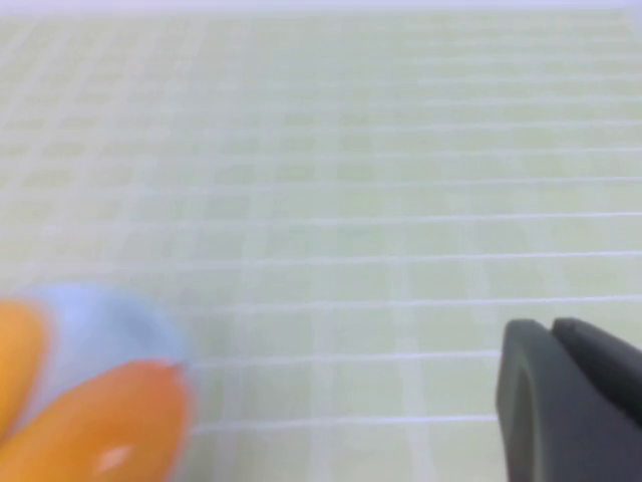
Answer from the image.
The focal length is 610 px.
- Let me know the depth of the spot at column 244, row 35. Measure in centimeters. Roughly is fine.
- Around 69 centimeters.
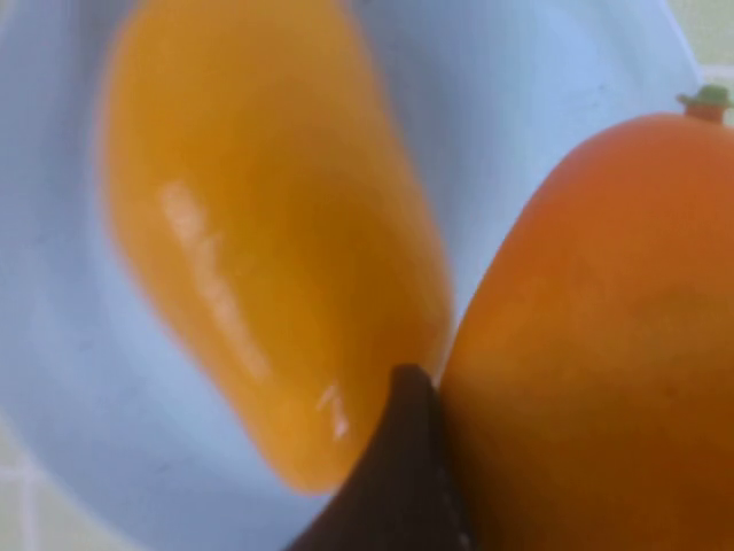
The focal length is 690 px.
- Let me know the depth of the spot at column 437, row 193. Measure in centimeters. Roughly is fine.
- Around 20 centimeters.
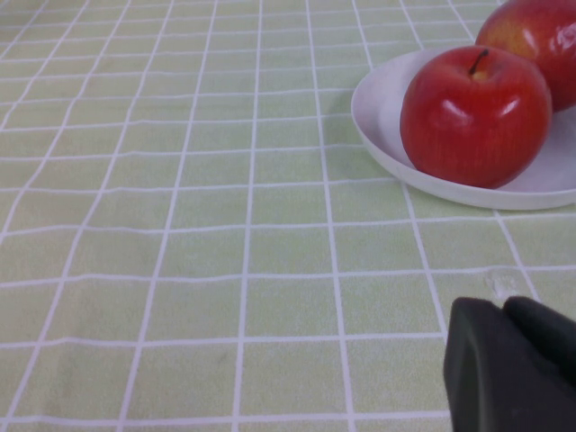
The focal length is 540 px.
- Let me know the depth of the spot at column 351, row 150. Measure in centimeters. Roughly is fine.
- Around 37 centimeters.
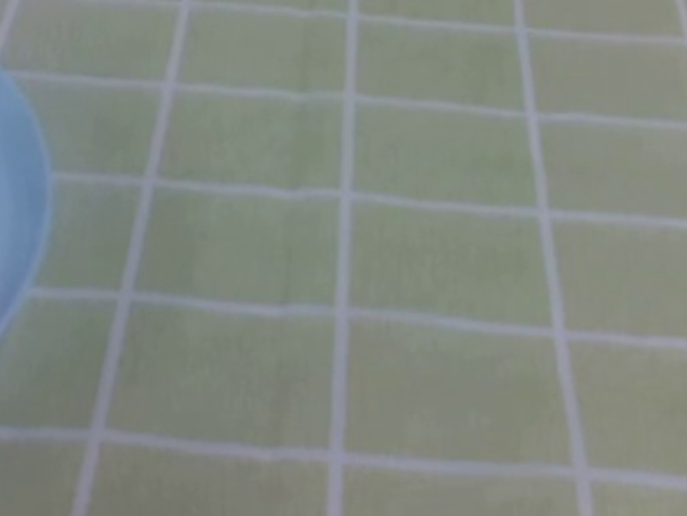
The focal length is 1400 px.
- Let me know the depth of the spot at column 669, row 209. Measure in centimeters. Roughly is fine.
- Around 36 centimeters.
